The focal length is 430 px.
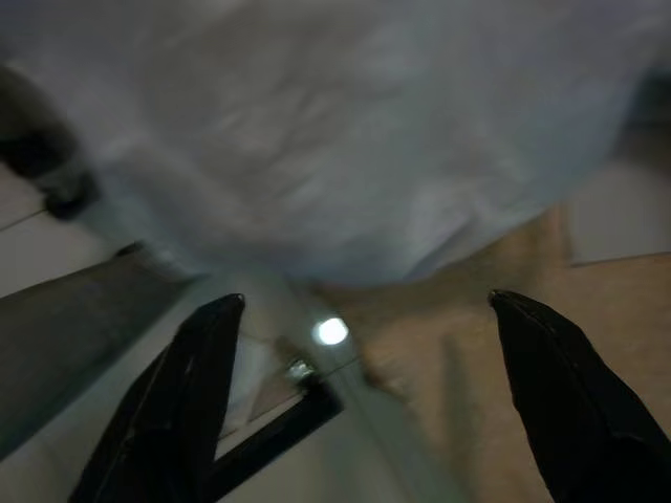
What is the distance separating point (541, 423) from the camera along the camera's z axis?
0.087 metres

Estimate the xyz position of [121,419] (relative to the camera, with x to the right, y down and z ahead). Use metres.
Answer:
(-0.035, 0.028, 0.068)

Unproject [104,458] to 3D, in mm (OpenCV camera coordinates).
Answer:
(-35, 32, 63)

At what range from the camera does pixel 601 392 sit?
0.236 feet

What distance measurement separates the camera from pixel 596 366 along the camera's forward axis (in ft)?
0.255

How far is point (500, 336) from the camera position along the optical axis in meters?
0.117

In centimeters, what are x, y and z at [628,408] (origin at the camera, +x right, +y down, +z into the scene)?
(4.8, 2.7, 6.9)

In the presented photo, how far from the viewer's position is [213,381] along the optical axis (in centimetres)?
8.8

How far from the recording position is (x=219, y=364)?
9.3 centimetres

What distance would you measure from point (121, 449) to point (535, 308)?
3.39 inches

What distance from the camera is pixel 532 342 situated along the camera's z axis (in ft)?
0.302

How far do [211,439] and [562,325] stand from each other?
77mm

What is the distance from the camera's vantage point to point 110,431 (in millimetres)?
67

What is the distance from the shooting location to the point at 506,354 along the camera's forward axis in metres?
0.111
